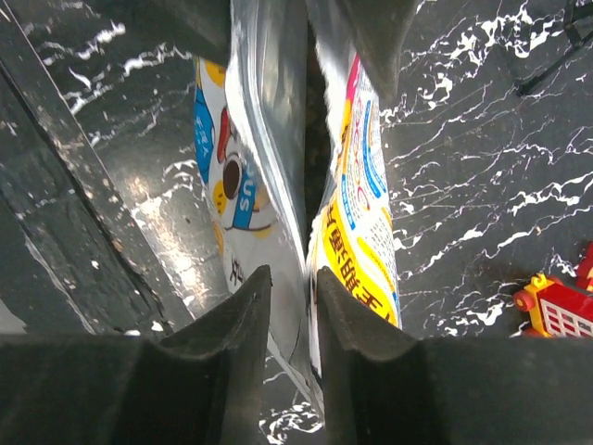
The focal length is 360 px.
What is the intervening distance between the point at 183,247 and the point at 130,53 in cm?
20.2

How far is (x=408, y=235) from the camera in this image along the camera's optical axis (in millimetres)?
453

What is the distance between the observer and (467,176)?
455 millimetres

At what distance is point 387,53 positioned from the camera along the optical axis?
0.317 ft

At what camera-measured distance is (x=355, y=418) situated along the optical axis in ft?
0.20

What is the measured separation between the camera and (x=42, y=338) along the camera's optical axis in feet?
0.11

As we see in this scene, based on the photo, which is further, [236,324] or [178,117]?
[178,117]

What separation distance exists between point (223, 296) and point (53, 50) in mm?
296

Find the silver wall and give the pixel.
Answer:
[268,139]

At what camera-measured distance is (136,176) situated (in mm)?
374

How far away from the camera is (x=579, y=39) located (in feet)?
1.32

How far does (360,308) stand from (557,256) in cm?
54.3

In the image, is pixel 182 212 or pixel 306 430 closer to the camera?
pixel 182 212

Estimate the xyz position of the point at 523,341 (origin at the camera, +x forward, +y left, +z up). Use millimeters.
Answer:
(34, -21, -11)

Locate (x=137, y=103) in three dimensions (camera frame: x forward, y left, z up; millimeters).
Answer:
(361, 159, 123)

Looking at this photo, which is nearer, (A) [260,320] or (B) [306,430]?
(A) [260,320]

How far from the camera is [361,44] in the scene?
0.10 meters

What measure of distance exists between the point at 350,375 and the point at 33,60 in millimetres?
417
